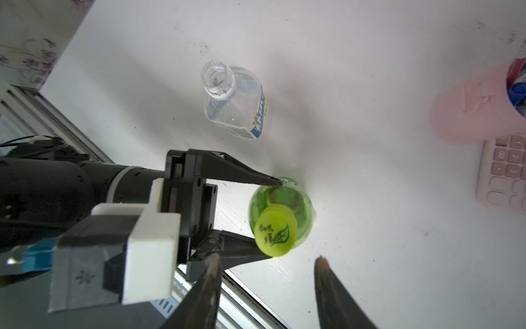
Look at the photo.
If the aim is to nudge the pink pen cup located at column 478, row 111 so it ends up nearer the yellow-green cap located at column 274, row 235, should the gripper contact the pink pen cup located at column 478, row 111 on its right or left side from the camera's perspective?
right
Subtracting the camera distance of the pink pen cup located at column 478, row 111 from that of the yellow-green cap located at column 274, row 235, is the result positive or negative?
negative
If I poke the right side of the yellow-green cap located at column 274, row 235, as seen in the image, does it move closer to the pink pen cup located at column 478, row 111?
no
